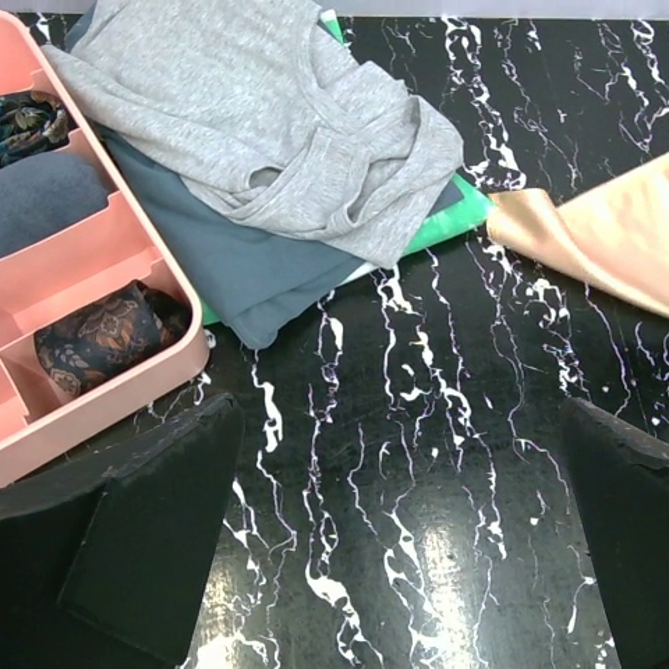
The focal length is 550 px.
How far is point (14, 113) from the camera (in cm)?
39.0
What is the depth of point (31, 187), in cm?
34.5
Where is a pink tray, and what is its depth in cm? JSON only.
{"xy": [11, 312], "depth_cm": 39.4}
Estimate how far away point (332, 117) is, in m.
0.43
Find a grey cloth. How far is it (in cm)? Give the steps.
Location: (42, 194)
Opposite edges: (7, 166), (41, 239)
Size in pixels = √((41 − 7)² + (239 − 166)²) = 81 px
Real size ≈ 5.0 cm
Distance = focal length × real size / size in pixels = 550 × 5.0 / 81 = 34.0 cm
